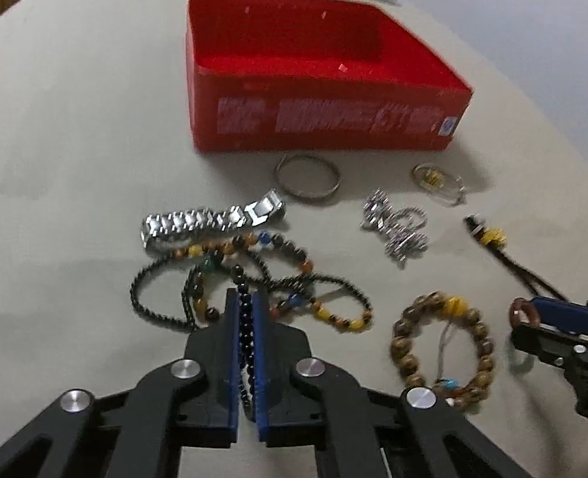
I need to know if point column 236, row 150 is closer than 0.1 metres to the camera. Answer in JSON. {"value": false}
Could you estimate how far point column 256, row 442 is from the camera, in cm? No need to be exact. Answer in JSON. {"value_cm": 15}
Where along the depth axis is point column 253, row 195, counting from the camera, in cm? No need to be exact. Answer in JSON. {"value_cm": 24}
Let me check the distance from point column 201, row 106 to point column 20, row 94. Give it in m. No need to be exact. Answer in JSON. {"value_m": 0.23}
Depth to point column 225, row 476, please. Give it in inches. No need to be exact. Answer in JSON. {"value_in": 5}
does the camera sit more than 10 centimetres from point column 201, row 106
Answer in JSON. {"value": true}
